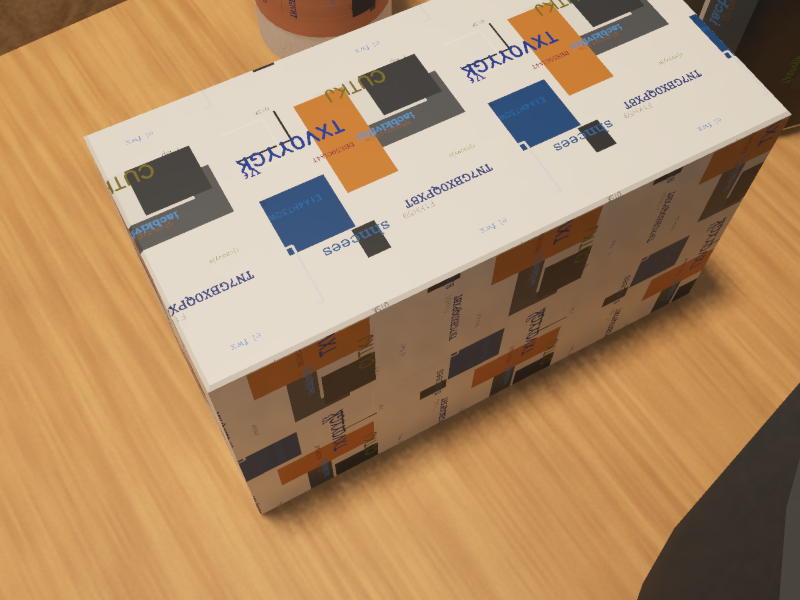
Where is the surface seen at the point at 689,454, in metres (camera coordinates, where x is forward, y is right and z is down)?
(0.247, 0.076, 0.041)

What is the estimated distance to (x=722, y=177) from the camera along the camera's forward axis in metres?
0.210

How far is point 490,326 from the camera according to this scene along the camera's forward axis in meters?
0.212

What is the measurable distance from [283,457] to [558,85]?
0.103m

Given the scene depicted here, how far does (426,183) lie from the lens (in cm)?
19.0

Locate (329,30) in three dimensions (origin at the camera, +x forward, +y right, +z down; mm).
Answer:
(294, -22, -84)

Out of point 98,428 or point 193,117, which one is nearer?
point 193,117

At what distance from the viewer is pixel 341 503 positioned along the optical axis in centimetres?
24.0

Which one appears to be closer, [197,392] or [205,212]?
[205,212]

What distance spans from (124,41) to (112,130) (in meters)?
0.134

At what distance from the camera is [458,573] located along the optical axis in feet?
0.761

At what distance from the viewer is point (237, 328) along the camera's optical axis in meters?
0.174

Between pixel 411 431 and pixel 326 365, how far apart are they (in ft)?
0.216

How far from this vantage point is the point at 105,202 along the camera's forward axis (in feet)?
0.931

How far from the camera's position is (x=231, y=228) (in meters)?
0.184

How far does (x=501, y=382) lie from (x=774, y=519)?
125 millimetres

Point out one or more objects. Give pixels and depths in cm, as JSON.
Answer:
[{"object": "box", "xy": [430, 213], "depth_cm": 18.7}]

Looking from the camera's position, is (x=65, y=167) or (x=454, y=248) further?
(x=65, y=167)
